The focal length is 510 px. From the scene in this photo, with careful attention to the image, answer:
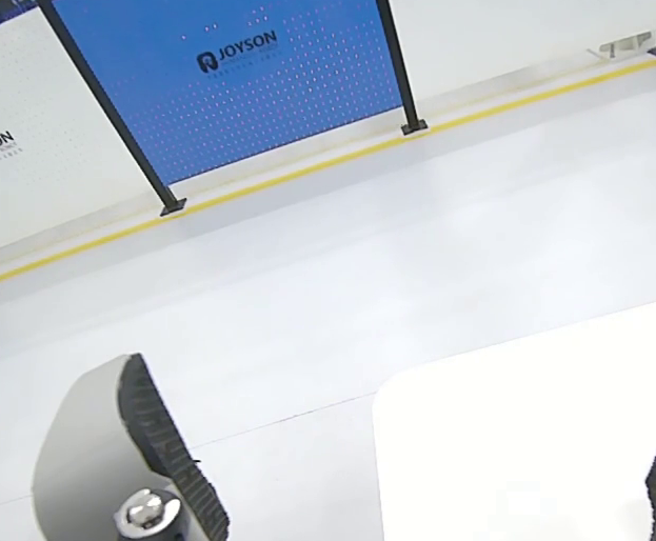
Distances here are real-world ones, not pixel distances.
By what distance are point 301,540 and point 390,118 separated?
230.3cm

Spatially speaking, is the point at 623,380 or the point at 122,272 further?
the point at 122,272

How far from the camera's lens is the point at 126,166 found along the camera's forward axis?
2.957 meters

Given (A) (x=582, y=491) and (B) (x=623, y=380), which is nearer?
(A) (x=582, y=491)

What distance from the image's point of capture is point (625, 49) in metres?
2.746

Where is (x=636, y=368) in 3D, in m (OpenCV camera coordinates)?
(0.279, 0.084, 0.414)

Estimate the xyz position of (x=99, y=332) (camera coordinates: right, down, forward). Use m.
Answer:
(-0.944, 0.262, 2.250)

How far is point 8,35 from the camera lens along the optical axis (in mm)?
2656

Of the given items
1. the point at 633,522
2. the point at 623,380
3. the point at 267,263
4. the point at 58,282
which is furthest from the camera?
the point at 58,282

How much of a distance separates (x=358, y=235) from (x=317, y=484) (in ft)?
3.777

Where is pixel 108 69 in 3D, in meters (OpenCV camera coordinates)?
(-1.010, -0.921, 2.729)

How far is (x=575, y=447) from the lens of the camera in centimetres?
37.3

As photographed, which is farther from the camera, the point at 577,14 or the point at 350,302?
the point at 577,14

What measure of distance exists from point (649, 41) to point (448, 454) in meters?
3.153

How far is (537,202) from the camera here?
192.5 cm

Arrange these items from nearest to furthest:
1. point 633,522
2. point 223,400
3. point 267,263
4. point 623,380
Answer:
point 633,522 → point 623,380 → point 223,400 → point 267,263

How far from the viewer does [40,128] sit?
2.865 metres

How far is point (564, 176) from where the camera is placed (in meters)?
2.014

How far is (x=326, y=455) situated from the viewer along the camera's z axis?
1.331m

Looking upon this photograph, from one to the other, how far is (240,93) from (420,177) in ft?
3.346

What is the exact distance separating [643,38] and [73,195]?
317.9 cm

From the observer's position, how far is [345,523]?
1150 mm

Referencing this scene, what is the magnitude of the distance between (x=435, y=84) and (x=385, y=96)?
26.0 centimetres
